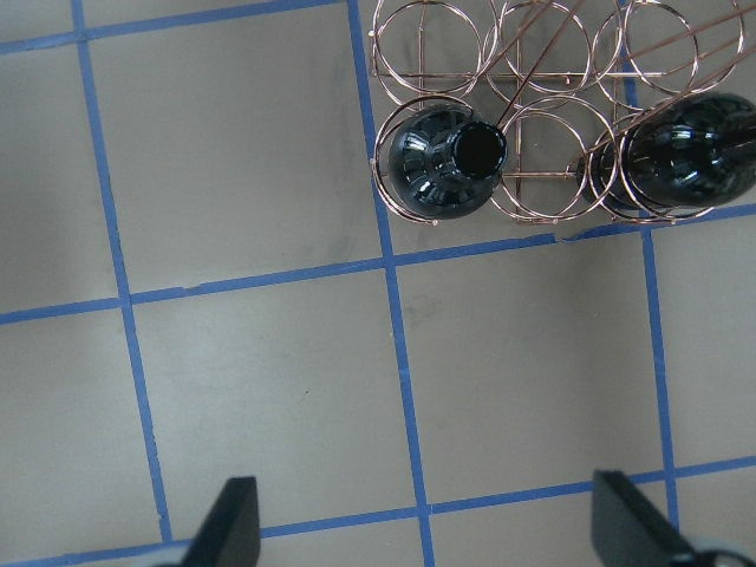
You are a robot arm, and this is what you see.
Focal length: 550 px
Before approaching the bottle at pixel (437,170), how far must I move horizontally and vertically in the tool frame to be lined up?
Aligning the claw with the bottle at pixel (437,170) in the gripper's frame takes 0.021 meters right and 0.105 meters up.
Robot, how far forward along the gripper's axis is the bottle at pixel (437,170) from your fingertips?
Along the gripper's pointing direction, the bottle at pixel (437,170) lies ahead of the fingertips by 0.169 meters.
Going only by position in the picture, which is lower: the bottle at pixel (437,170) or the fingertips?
The fingertips are lower in the picture.
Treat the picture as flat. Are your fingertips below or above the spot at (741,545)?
In the picture, the fingertips are above the spot at (741,545).
